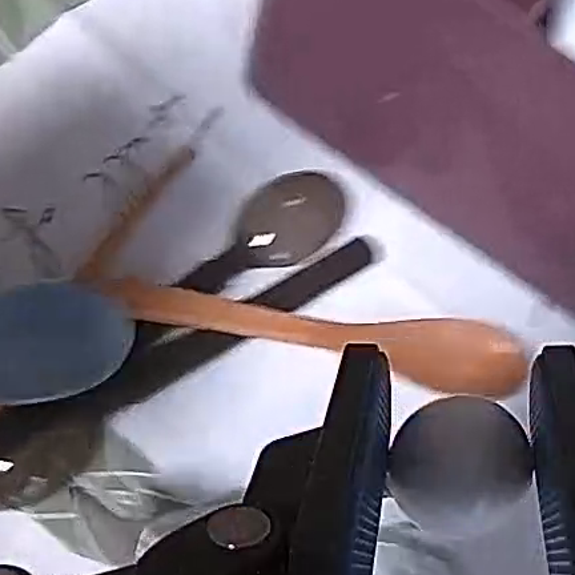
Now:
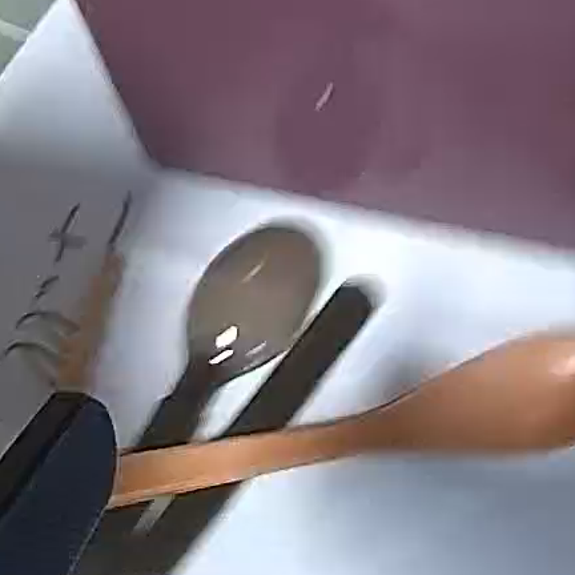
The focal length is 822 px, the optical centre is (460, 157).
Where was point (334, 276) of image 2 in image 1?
[353, 227]
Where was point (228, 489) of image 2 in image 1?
[236, 339]
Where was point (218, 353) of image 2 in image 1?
[255, 247]
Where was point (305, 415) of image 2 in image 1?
[306, 311]
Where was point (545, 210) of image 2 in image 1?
[516, 243]
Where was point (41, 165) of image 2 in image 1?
[159, 51]
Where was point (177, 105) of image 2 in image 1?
[300, 61]
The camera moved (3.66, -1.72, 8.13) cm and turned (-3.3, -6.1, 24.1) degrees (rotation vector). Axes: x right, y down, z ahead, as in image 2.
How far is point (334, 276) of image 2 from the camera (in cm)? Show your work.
In image 1: (353, 227)
Lens distortion: small
With the camera's turn undone = (353, 227) rotated by (3.3, 6.1, -24.1) degrees = (467, 200)
Parallax in x = 467 − 334 = 133 px
Pixels from centre = 467 − 460 = 7 px
Depth = (focal length × move right − pixels from centre × move ahead) / parallax = (822 × 3.66 − 7 × 8.13) / 133 = (3008.52 − 56.91) / 133 = 2951.61 / 133 = 22.2 cm
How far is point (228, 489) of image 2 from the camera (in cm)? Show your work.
In image 1: (236, 339)
Lens distortion: too large to triangulate
Depth ≈ 18.5 cm
